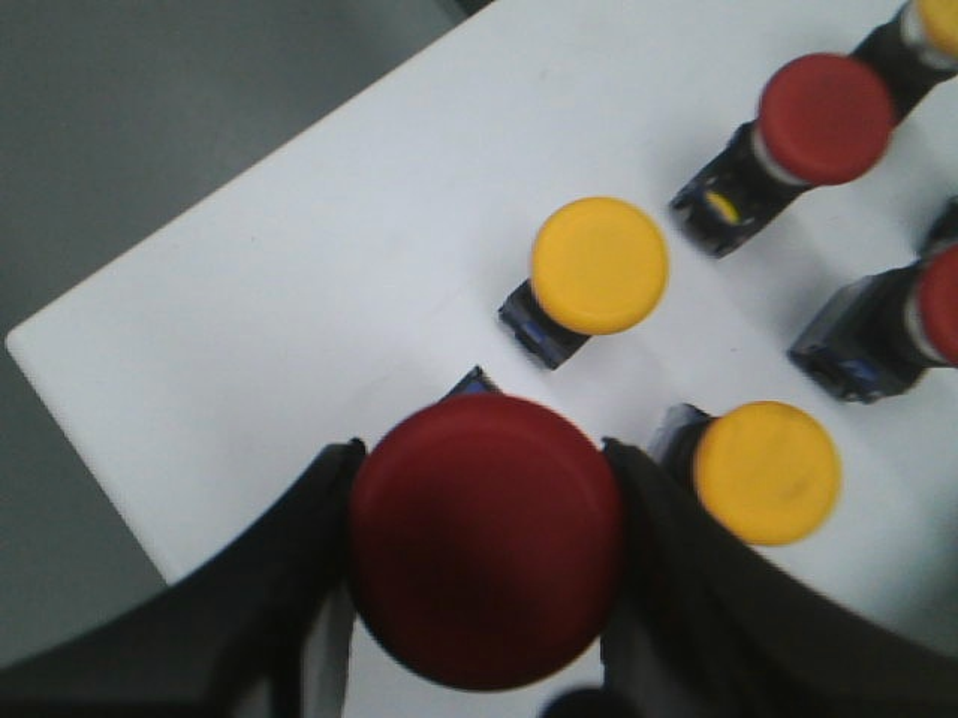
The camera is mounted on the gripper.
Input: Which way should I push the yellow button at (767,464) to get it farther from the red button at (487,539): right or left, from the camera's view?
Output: right
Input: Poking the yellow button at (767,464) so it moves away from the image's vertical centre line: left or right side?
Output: left
